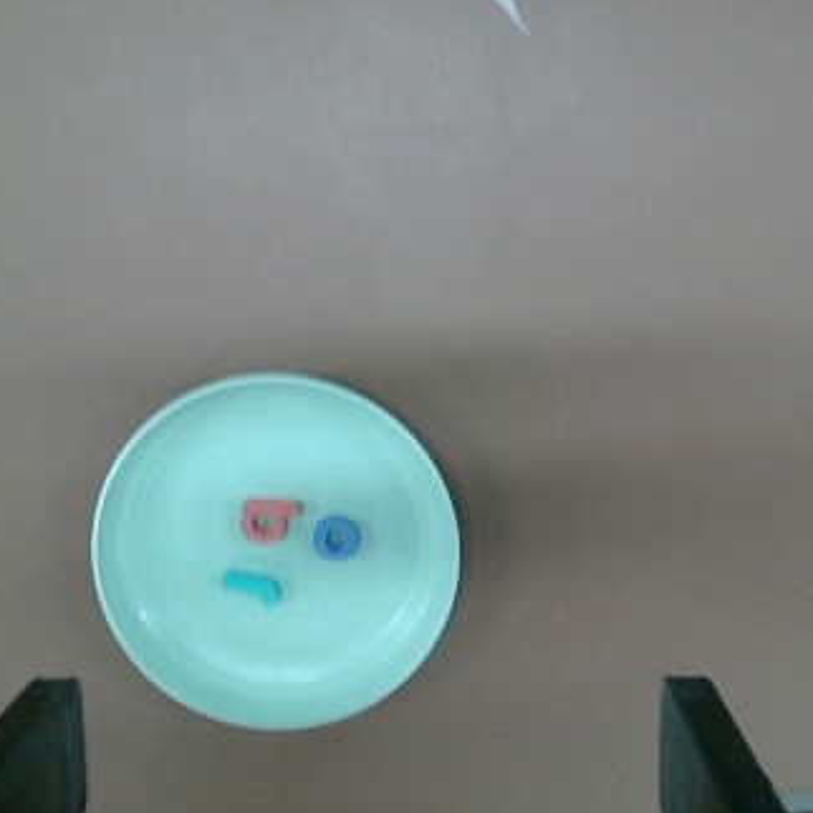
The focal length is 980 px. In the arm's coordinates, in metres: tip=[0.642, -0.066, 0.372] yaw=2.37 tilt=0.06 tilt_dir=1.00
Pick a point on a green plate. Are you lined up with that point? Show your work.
Green plate: at (354, 637)
Spot straight below the gripper: (409, 338)
Offset right in the image ≈ -0.035 m
Offset up in the image ≈ -0.166 m
Image right, in the arm's axes = (cos(yaw), sin(yaw)) = (cos(2.37), sin(2.37)) = (-0.717, 0.697)
Image up, in the arm's axes = (-sin(yaw), cos(yaw)) = (-0.697, -0.717)
Move = offset right * image right + offset up * image up = -0.035 * (-0.717, 0.697) + (-0.166) * (-0.697, -0.717) = (0.141, 0.095) m
New position = tip + move = (0.642, -0.066) + (0.141, 0.095) = (0.783, 0.029) m
Length of the move = sqrt(0.141^2 + 0.095^2) = 0.170 m
Lined up (within 0.02 m)? 0.170 >= 0.02, so no
